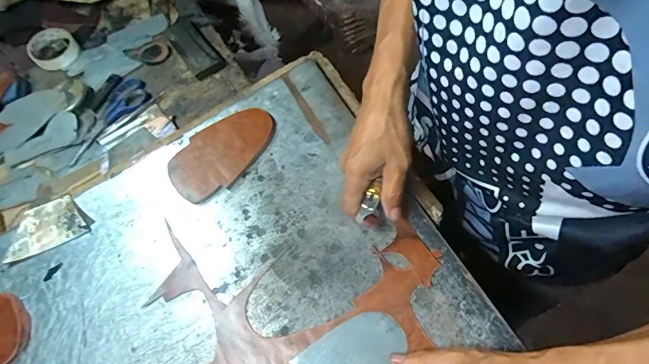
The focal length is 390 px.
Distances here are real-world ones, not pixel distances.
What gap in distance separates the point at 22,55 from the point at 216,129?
1.940 feet

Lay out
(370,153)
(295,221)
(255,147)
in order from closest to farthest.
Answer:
(370,153)
(295,221)
(255,147)

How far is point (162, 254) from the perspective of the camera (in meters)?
0.494

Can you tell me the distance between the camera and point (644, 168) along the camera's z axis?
0.749 feet

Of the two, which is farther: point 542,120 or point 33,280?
point 33,280

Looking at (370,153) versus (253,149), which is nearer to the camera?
(370,153)

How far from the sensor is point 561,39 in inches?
8.77

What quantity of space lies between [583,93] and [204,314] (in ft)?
1.353

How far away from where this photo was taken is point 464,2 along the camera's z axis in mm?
271

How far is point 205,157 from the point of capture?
0.535m

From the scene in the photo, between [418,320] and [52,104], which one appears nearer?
[418,320]

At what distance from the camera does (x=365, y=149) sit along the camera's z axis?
15.31 inches

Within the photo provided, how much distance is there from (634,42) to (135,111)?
2.122ft

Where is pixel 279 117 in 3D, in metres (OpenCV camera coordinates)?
(-0.062, -0.089, 0.545)

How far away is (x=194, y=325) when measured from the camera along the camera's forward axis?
0.443m

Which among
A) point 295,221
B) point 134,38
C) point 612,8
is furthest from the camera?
point 134,38

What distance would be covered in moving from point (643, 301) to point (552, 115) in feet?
1.573

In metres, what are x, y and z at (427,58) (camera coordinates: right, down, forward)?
(0.087, -0.104, 0.331)

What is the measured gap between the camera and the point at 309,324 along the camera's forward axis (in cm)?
41.9

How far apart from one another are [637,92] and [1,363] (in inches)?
25.54

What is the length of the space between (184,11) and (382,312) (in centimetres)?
69.9

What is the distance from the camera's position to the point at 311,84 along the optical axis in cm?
55.6

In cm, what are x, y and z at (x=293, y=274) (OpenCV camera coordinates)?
(-3.5, 10.5, 44.8)
